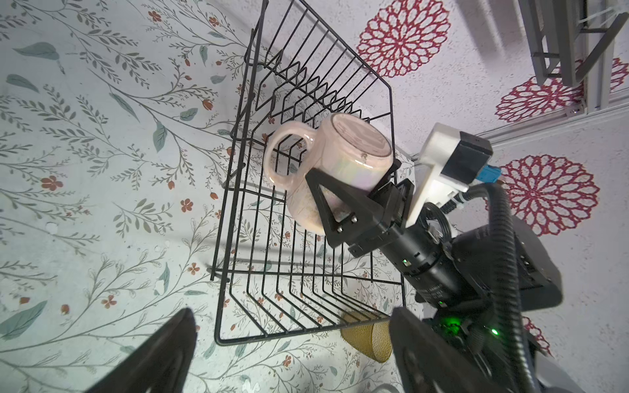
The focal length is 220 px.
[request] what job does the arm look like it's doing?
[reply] Placing or picking up a mug at a wire rack
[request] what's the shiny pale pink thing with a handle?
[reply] It's a mug.
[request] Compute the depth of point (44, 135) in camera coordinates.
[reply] roughly 8.9 inches
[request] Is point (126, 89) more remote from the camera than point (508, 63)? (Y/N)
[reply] N
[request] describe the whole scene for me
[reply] A black robot arm with a gripper is at a black wire rack, holding a pale pink mug. The rack sits on a white surface with a leaf and flower print, and an amber ribbed cup is near it. Red lacy round mats lie on a pale surface off to the side.
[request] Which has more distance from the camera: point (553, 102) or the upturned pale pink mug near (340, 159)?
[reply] point (553, 102)
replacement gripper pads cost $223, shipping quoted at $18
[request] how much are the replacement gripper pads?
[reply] $223
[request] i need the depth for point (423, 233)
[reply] roughly 9.3 inches
